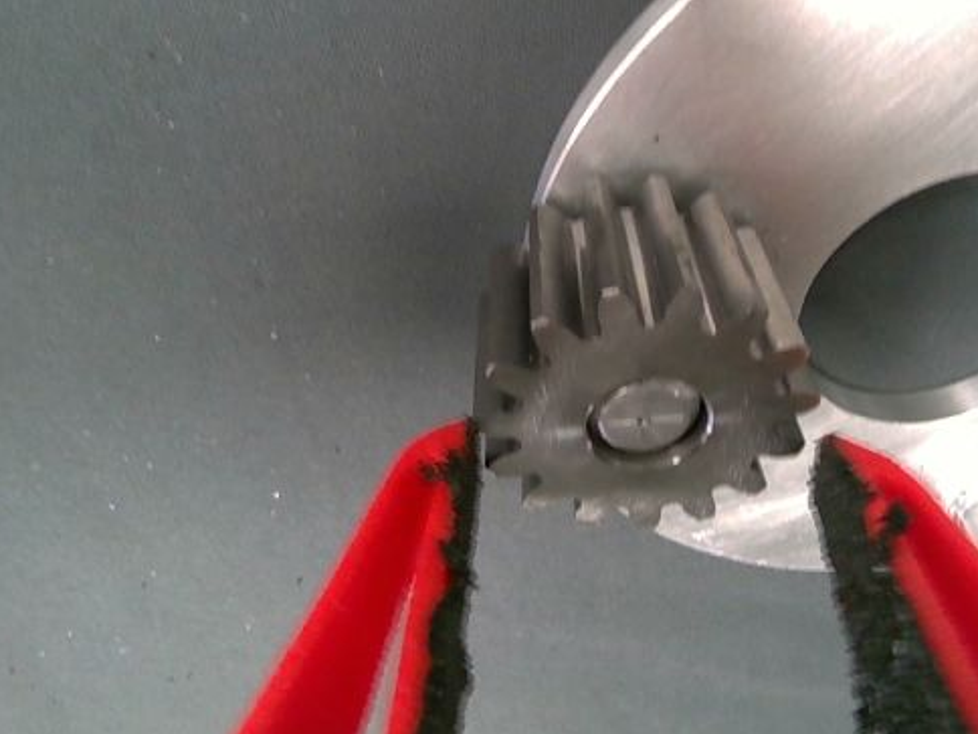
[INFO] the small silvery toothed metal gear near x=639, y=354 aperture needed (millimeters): 36
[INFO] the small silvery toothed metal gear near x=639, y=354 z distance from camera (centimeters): 8.6
